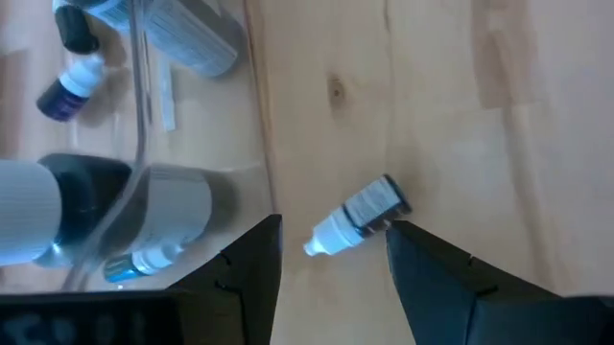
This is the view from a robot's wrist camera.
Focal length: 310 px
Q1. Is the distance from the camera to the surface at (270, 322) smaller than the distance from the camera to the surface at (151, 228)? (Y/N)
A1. Y

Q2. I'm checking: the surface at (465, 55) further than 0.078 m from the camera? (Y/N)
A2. Y

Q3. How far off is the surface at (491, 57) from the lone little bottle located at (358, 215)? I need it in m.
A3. It's about 0.087 m.

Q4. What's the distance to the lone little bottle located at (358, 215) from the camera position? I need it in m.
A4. Depth: 0.124 m.

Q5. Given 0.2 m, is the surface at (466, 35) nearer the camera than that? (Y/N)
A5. Y

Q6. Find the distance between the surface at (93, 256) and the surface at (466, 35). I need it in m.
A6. Estimated: 0.175 m.

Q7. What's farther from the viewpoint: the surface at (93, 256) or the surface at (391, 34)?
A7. The surface at (391, 34) sits farther back.

